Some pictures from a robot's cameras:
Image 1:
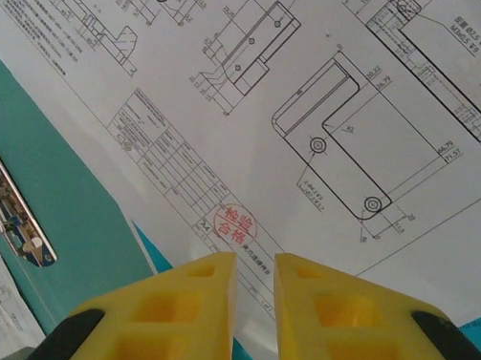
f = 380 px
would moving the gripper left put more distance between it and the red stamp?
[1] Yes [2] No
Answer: [2]
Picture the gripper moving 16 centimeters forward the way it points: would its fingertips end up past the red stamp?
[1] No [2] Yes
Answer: [2]
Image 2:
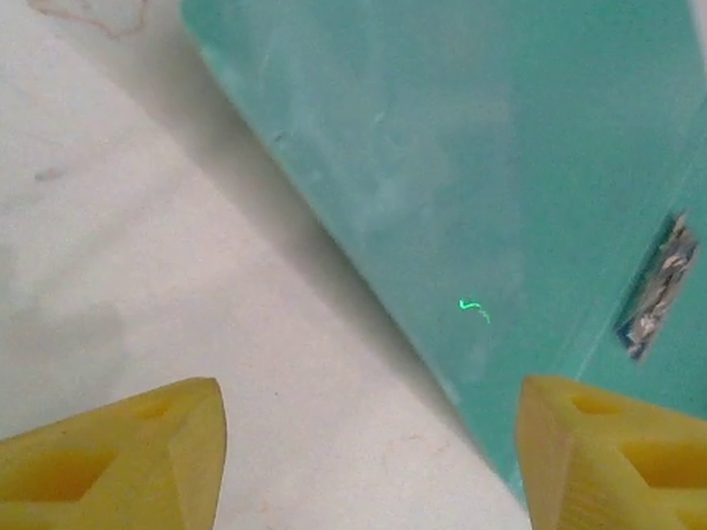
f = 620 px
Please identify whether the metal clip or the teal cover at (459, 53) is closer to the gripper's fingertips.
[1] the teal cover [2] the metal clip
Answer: [1]
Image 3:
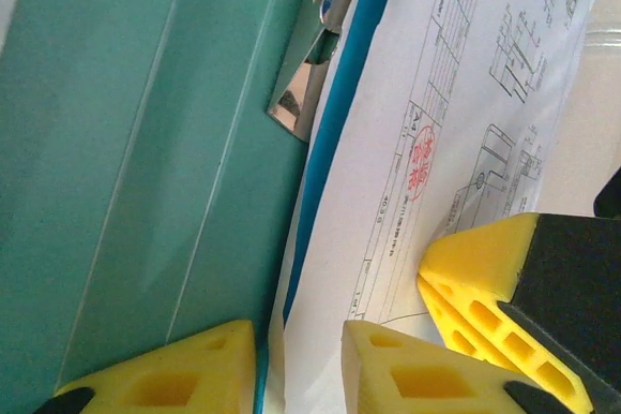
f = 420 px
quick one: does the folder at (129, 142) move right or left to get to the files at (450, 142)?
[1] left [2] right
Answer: [2]
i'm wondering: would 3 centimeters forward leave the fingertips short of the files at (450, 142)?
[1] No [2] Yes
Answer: [2]
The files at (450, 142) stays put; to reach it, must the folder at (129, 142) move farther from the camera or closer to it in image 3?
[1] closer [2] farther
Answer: [2]
